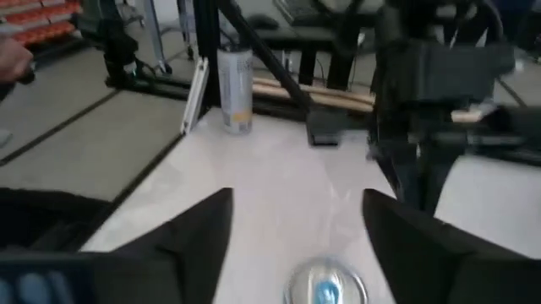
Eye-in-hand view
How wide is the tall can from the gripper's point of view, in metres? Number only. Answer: 0.057
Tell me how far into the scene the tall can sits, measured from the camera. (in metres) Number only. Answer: 0.457
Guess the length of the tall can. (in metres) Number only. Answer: 0.155
